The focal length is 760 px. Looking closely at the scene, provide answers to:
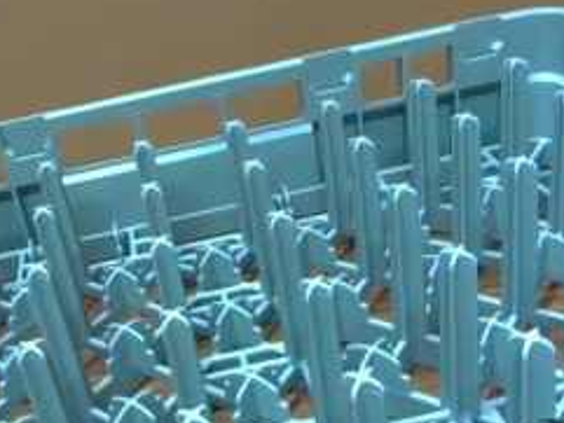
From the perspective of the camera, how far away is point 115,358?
14.80 inches

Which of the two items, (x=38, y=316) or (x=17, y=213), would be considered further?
(x=17, y=213)

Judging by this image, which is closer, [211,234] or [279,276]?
[279,276]

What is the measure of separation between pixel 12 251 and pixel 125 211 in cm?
7.7

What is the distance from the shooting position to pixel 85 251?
472 mm

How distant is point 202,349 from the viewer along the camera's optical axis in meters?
0.403

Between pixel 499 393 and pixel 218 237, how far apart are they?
0.191 metres

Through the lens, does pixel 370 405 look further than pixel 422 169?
No

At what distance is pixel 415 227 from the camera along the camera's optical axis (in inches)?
14.10

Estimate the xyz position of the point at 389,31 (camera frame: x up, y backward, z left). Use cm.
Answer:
(14.1, -61.1, -8.2)

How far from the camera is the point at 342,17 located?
0.599 metres

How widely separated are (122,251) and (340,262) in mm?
135

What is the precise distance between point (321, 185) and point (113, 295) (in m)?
0.150

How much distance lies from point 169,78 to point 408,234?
30.1 centimetres

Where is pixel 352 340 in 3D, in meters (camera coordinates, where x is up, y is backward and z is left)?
(-0.061, -0.377, -0.032)

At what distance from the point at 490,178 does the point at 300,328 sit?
18.8 centimetres

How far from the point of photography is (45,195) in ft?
1.446

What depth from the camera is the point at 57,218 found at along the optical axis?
0.455m

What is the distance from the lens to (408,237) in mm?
358

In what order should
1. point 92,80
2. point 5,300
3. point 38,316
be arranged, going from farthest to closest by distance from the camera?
point 92,80 > point 5,300 > point 38,316

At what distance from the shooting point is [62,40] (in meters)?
0.564

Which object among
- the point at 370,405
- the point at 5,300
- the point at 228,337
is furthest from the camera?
the point at 5,300

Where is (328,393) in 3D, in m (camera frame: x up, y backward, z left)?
(-0.070, -0.302, -0.016)
